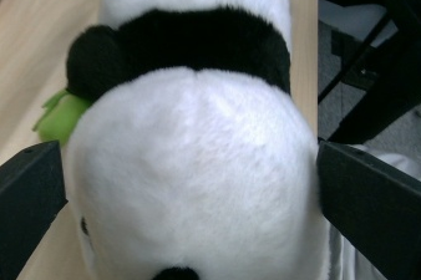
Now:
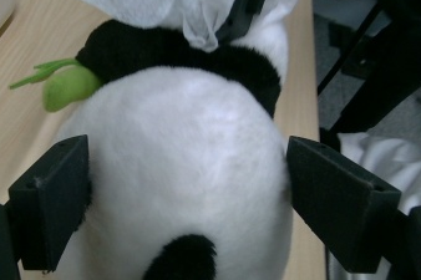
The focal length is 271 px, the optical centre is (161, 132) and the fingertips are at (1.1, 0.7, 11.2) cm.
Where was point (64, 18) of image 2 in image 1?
[54, 5]
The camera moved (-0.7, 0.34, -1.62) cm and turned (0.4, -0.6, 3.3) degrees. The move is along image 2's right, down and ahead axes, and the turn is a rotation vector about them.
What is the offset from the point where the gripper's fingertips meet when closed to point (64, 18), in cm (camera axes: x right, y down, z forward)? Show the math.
In image 1: (54, 5)
Lens distortion: small
Without the rotation = (54, 5) rotated by (-0.4, 0.6, -3.3) degrees = (51, 14)
Shift in x = 51 - 64 = -13 px
Pixels from centre = 51 - 161 = -110 px
Depth = (focal length * move right - pixels from centre * move ahead) / shift = (271 * (-0.7) - (-110) * (-1.62)) / (-13) = (-189.7 - 178.2) / (-13) = -367.9 / (-13) = 28.3 cm
Right of the camera ~ -10.3 cm
Down from the camera ~ -12.1 cm
From the fingertips = (right, down, depth) - fingertips = (-10.3, -12.1, 28.3) - (1.1, 0.7, 11.2) = (-11.4, -12.8, 17.1) cm
If I closed now, would that point be between the fingertips? no
